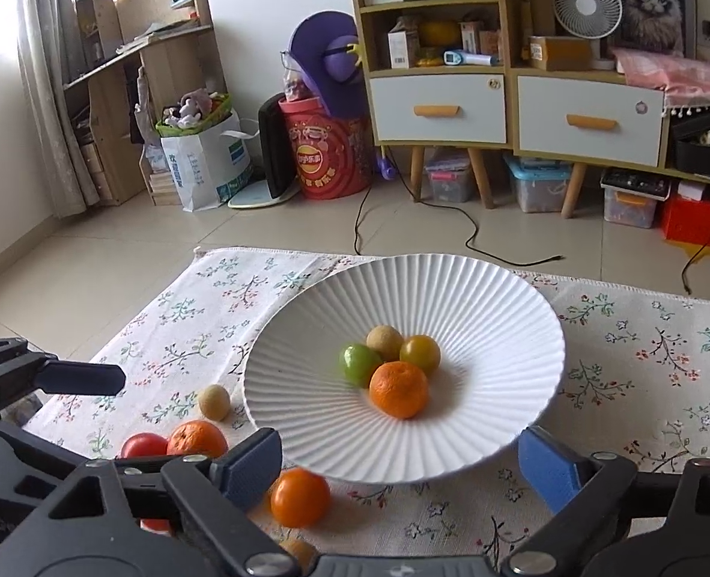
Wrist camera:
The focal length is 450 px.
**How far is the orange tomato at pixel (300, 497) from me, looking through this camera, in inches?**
roughly 8.8 inches

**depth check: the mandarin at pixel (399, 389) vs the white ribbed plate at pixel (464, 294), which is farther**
the white ribbed plate

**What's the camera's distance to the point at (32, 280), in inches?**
roughly 62.1 inches

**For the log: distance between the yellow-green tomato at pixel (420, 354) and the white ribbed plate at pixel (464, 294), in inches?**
roughly 2.8 inches

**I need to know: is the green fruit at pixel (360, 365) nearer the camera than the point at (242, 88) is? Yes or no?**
yes

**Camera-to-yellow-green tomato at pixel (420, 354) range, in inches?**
roughly 11.4 inches

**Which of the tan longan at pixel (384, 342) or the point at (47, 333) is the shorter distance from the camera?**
the tan longan at pixel (384, 342)

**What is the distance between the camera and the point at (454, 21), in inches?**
roughly 42.2 inches

